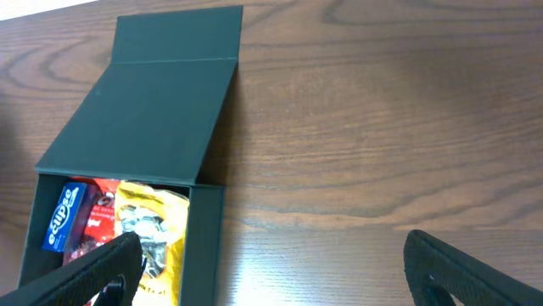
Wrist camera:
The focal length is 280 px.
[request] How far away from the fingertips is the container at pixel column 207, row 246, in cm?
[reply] 22.7
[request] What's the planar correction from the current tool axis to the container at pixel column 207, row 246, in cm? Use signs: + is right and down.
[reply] (-6.8, 14.8)
